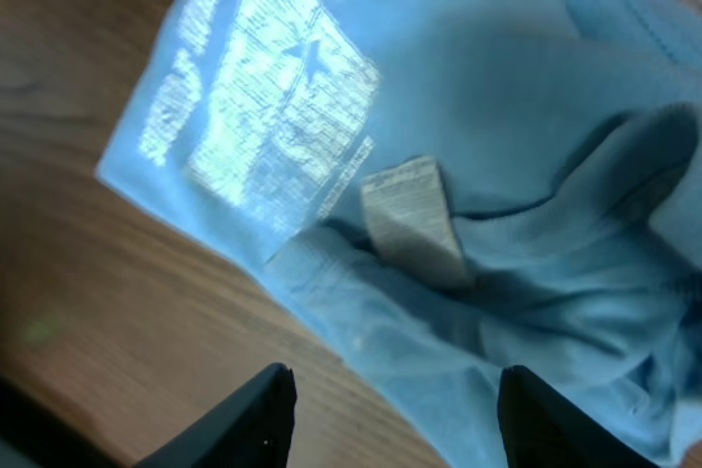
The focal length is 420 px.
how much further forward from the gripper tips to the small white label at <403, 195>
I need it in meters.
0.092 meters
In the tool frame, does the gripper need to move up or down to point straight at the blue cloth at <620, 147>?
Up
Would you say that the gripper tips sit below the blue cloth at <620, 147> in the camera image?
Yes
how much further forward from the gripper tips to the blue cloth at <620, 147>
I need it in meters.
0.067 meters
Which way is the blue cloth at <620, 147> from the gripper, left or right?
Right
